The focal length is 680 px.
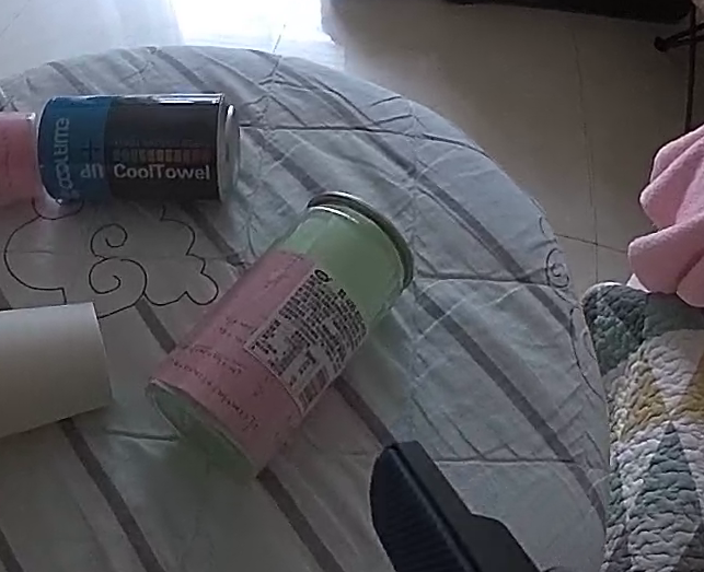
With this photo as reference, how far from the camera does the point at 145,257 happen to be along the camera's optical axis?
1.244 ft

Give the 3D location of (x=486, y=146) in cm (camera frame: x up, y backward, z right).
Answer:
(30.0, -145.8, 30.8)

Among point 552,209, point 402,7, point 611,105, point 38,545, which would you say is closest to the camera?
point 38,545

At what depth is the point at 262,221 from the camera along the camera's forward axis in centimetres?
39.9

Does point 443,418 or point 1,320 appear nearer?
point 1,320

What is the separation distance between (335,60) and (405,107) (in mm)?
1201

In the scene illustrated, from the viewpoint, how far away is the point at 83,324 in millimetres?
299

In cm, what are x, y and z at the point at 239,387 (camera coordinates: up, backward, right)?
(-4.2, -27.7, -4.6)

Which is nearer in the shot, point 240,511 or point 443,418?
point 240,511

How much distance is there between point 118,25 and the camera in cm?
163.2

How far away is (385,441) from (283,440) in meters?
0.060

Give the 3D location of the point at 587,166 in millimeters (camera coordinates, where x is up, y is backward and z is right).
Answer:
(256, -1450, 545)

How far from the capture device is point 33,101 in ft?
1.463

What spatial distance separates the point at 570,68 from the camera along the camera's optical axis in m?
1.648

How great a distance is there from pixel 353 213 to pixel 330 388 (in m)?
0.089

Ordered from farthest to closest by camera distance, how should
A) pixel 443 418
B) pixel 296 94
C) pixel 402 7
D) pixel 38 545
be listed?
1. pixel 402 7
2. pixel 296 94
3. pixel 443 418
4. pixel 38 545

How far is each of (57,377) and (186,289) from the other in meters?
0.101

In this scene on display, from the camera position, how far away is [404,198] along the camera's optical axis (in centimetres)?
41.2

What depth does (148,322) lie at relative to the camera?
1.172ft

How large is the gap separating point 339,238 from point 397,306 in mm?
71

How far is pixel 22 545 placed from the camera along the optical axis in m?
0.282

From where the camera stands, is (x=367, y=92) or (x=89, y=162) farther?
(x=367, y=92)

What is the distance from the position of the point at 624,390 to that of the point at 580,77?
3.476ft
